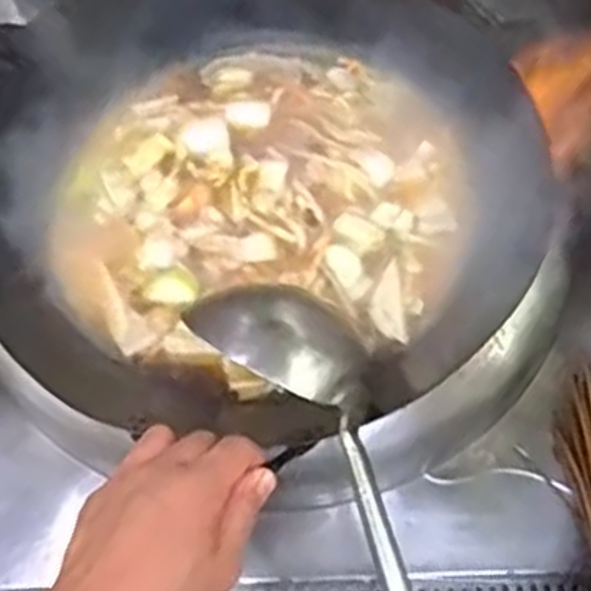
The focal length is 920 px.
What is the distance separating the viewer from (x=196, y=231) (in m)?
0.747

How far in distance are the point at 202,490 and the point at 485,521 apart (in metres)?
0.339

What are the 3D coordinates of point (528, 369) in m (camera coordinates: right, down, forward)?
(0.201, 0.064, 0.777)

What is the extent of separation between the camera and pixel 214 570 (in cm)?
49.6

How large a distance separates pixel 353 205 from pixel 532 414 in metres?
0.243

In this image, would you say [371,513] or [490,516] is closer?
[371,513]

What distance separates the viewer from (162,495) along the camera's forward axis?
1.633 feet

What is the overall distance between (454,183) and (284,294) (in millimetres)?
216

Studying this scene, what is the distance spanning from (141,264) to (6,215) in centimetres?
10.3

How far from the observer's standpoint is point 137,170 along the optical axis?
2.539 ft

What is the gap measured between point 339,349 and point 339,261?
0.158 m

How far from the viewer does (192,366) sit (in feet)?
2.256

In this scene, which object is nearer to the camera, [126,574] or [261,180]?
[126,574]

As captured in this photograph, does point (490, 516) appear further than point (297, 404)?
Yes

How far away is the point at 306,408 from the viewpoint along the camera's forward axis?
2.206ft

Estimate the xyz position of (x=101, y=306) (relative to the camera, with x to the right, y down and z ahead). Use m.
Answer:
(-0.144, 0.008, 0.713)

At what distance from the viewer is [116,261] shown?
0.735m

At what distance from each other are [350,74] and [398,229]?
0.170m

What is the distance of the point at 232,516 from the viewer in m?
0.518

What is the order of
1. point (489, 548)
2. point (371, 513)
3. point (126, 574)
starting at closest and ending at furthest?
point (126, 574) < point (371, 513) < point (489, 548)

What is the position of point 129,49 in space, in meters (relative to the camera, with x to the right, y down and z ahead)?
(-0.129, -0.192, 0.745)

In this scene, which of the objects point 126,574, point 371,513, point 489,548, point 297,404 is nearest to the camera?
point 126,574

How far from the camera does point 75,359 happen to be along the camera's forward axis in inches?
27.24
